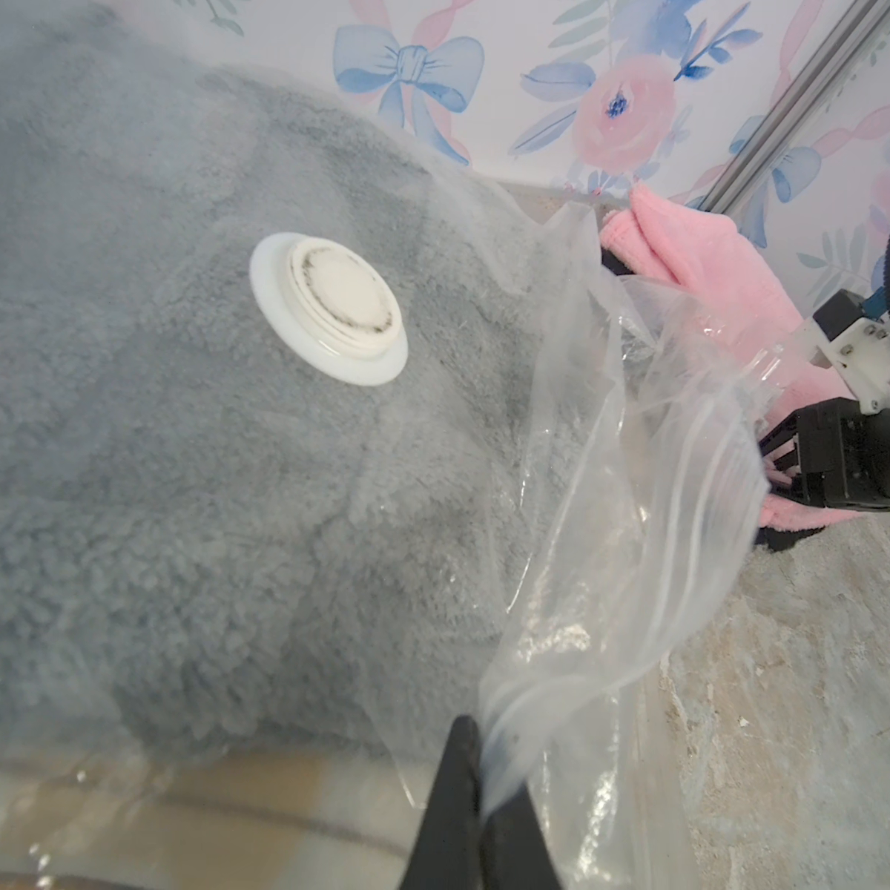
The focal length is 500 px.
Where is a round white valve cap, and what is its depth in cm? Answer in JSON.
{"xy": [330, 307], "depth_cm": 15.7}
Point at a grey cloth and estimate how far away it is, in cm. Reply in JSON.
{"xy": [117, 532], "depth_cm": 10.6}
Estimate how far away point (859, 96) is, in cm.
59.9
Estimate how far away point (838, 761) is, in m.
0.362
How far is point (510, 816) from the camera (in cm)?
6.9
